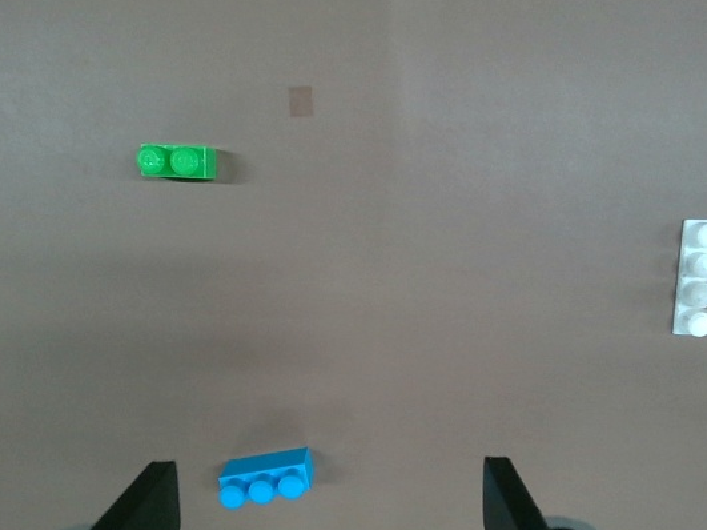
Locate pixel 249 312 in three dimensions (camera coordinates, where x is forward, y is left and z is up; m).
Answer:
(0.564, 0.113, -0.052)

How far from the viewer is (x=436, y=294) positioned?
558mm

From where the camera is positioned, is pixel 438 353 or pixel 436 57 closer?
pixel 436 57

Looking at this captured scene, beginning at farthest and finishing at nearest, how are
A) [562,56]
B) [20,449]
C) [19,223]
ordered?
[20,449]
[19,223]
[562,56]

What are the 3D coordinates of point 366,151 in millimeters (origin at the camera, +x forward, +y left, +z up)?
(535, -14, 117)

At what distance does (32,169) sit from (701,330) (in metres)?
0.73

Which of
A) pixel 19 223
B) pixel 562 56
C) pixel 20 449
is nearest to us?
pixel 562 56

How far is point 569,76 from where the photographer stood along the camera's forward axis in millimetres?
522

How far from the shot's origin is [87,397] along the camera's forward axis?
58.1 cm

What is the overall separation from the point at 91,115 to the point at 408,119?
0.33 meters

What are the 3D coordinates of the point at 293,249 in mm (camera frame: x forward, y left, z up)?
(552, 63, 16)

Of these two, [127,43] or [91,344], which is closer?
[127,43]

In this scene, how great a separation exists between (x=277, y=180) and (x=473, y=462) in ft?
1.27

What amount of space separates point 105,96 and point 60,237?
156 mm

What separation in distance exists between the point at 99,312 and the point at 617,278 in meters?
0.57

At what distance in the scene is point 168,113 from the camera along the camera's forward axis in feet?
1.75

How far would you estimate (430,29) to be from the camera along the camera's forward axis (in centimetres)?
51.6

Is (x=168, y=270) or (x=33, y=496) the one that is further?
(x=33, y=496)

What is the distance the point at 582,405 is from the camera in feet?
1.89

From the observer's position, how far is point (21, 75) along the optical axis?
0.53m

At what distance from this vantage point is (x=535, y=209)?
54.3 cm

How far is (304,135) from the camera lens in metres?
0.53

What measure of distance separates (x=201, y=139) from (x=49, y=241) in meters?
0.20
